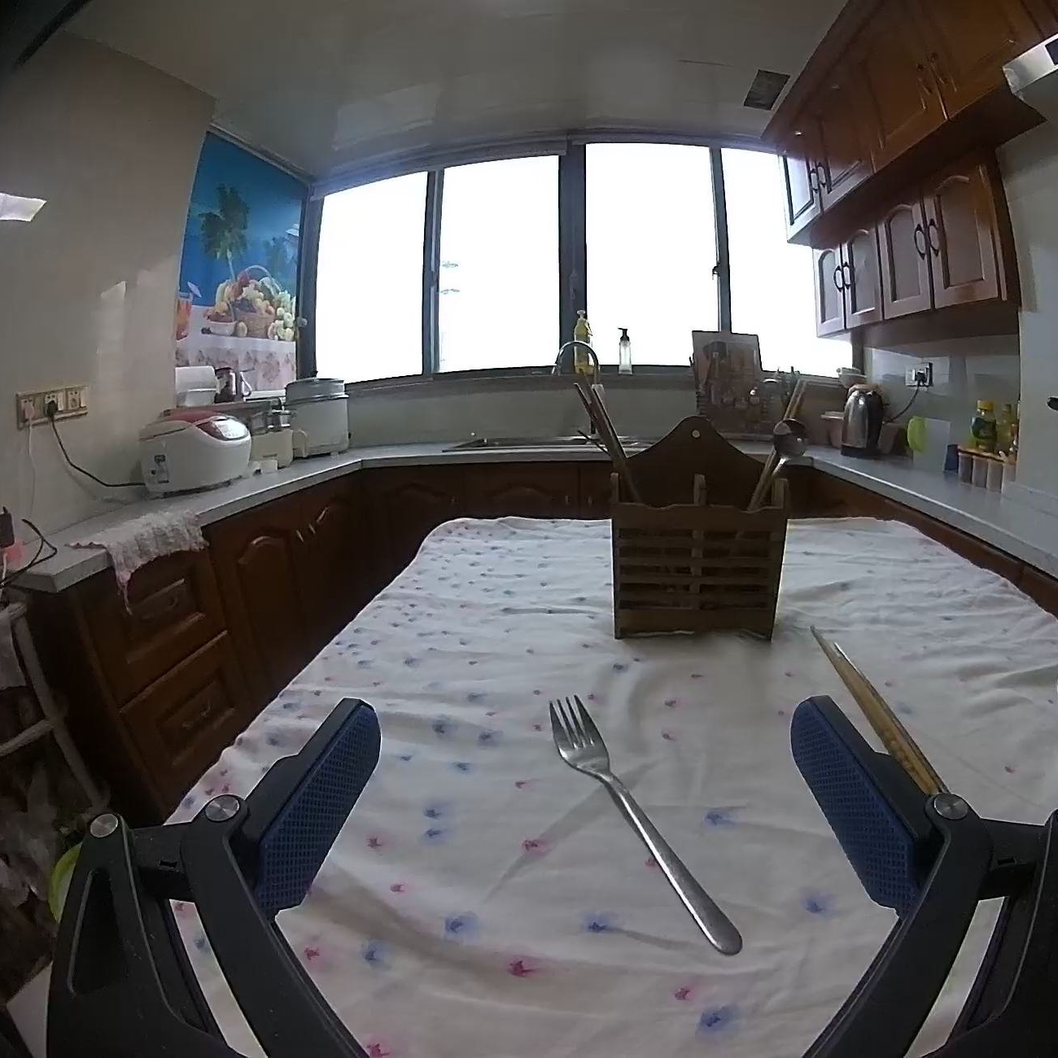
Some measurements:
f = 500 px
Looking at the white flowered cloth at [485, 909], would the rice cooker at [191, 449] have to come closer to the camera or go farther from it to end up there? closer
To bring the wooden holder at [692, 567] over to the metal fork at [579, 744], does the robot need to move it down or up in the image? down
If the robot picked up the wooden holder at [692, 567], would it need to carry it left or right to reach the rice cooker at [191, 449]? left
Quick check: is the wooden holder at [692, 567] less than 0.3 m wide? yes
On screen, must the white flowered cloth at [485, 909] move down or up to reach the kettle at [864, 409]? up
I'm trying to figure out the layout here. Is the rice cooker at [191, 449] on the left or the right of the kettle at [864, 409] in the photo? left
